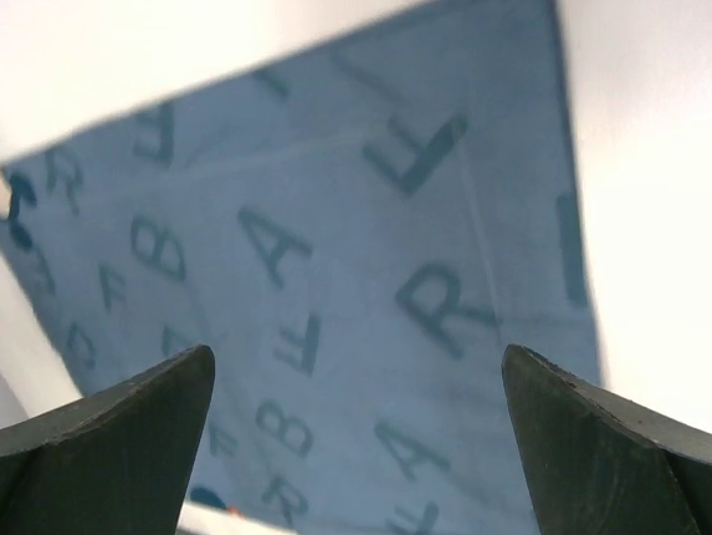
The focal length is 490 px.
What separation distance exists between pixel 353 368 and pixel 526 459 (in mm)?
224

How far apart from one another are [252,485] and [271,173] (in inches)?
13.19

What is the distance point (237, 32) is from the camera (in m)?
0.278

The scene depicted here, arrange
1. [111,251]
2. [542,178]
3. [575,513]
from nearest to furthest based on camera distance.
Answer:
[575,513]
[542,178]
[111,251]

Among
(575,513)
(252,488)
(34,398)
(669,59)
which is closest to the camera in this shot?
(575,513)

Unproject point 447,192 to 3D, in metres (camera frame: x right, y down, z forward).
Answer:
(0.048, -0.039, 0.256)

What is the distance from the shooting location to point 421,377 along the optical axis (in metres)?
0.316

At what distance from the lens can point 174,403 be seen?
0.117 metres

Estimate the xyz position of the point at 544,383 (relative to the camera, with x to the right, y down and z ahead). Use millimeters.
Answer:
(45, 28, 114)

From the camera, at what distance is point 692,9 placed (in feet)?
0.591

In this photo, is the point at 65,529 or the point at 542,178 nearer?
the point at 65,529

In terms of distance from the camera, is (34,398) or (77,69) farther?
(34,398)

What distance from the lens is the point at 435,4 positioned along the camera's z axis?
0.222 metres

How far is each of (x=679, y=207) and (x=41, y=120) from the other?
1.473 feet

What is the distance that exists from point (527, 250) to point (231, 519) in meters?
0.479

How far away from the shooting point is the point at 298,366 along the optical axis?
370 mm

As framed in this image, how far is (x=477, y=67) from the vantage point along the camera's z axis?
0.734 ft

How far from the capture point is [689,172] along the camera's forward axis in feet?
0.659

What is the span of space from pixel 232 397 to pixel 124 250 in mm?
156

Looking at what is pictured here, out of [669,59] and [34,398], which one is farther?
[34,398]

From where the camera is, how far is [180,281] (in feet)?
1.302

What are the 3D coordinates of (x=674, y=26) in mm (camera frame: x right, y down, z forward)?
(122, -92, 185)

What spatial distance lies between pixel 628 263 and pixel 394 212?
122 millimetres
